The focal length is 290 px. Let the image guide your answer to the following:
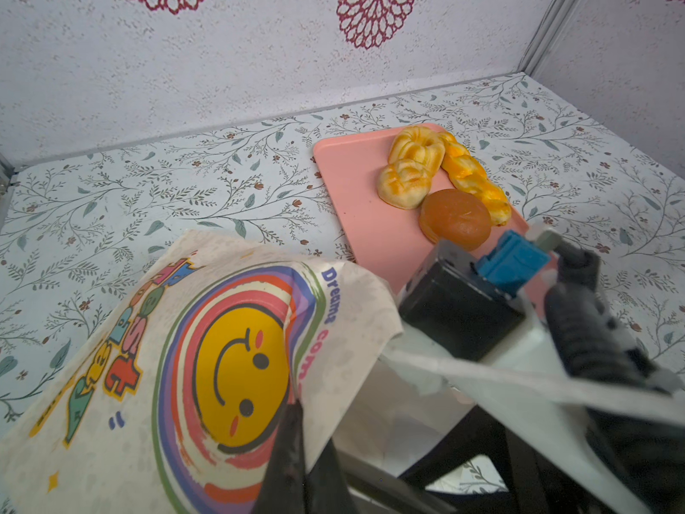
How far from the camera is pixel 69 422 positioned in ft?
0.46

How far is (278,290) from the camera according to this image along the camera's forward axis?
5.16 inches

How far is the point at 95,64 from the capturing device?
0.42m

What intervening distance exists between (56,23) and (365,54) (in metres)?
0.53

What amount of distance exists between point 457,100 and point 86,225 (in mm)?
759

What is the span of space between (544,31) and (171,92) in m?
0.86

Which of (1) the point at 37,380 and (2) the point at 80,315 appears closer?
(1) the point at 37,380

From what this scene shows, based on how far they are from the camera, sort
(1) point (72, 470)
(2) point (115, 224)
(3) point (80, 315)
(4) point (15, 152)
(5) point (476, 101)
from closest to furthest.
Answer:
(1) point (72, 470)
(3) point (80, 315)
(2) point (115, 224)
(4) point (15, 152)
(5) point (476, 101)

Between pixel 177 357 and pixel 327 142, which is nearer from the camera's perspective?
pixel 177 357

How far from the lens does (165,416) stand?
117 millimetres

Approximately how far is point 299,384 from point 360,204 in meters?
0.40

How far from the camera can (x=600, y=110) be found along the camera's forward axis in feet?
2.41

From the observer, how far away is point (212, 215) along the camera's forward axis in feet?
1.40

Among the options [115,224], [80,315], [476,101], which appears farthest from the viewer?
[476,101]

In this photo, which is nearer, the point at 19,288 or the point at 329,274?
the point at 329,274

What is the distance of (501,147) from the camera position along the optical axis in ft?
1.97

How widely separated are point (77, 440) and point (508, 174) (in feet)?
2.12

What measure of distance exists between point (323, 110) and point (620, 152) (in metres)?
0.57

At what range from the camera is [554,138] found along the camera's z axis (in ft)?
2.08

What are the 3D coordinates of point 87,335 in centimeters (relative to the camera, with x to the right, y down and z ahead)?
(-30.6, 8.8, 30.6)

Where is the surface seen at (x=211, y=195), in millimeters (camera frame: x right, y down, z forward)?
(-217, -93, 446)

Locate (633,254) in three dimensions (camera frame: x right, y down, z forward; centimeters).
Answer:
(41.5, -0.4, 48.5)

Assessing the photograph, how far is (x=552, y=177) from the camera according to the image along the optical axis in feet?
1.86
